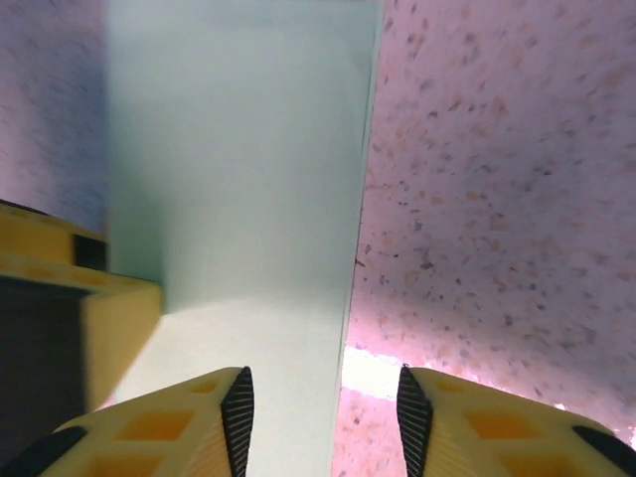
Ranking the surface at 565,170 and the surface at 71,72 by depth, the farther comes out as the surface at 71,72.
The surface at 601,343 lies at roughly 3.8 inches from the camera.
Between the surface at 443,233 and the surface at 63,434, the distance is 3.8 inches.
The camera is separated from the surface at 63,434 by 2.4 inches.
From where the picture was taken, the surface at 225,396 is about 2.9 inches away.
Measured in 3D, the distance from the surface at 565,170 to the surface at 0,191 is 10.0 inches.
